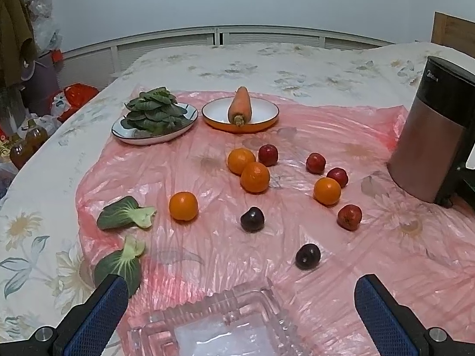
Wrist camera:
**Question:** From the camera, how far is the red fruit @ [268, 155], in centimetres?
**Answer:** Approx. 42.7 centimetres

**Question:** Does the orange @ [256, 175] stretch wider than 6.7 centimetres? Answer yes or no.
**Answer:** No

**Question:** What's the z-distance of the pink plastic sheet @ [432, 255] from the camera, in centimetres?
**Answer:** Approx. 28.0 centimetres

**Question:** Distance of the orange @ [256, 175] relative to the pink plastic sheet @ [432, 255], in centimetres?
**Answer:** Approx. 27.5 centimetres

